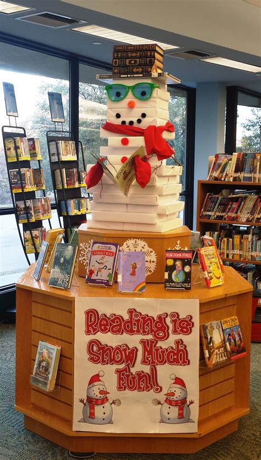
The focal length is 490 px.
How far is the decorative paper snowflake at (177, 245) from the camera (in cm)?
297.5
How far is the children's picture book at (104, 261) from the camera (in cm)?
276.4
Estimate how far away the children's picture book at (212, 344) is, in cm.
267.6
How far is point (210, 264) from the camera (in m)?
2.88
